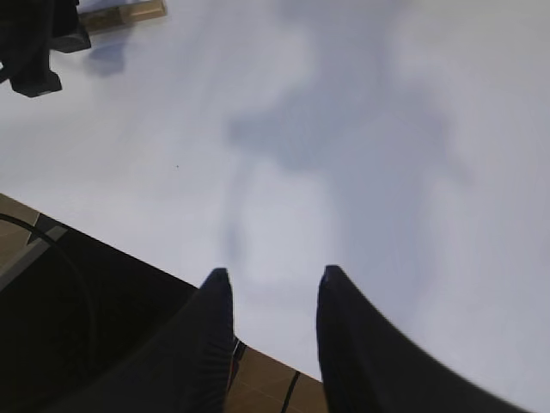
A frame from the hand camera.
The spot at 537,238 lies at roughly 0.332 m from the camera.
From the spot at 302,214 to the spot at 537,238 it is 0.184 m.
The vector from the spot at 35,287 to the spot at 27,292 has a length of 0.012 m.
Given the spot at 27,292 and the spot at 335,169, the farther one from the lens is the spot at 27,292.
